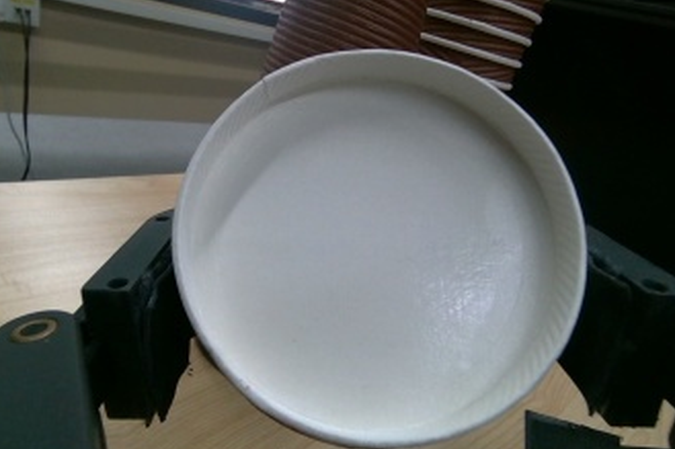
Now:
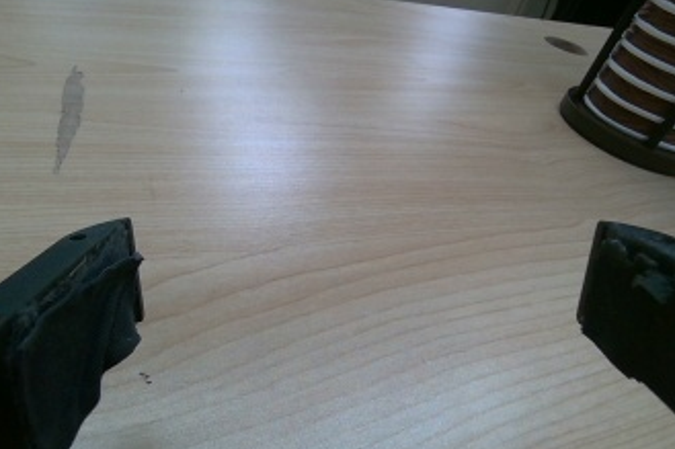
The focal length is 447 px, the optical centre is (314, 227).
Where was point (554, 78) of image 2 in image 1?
hidden
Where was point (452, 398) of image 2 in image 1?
out of view
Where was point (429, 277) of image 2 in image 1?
out of view
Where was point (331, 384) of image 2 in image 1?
out of view
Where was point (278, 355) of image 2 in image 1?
out of view
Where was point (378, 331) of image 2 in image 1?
out of view
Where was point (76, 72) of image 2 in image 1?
out of view
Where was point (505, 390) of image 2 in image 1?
out of view
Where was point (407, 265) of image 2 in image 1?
out of view
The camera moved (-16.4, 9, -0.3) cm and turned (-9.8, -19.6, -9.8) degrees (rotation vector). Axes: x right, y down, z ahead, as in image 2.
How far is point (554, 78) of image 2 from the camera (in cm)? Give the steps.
In image 1: hidden, so can't triangulate
Depth ≈ 39.2 cm
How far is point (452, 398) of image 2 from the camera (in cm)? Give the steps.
In image 1: out of view, so can't triangulate
Depth ≈ 13.8 cm
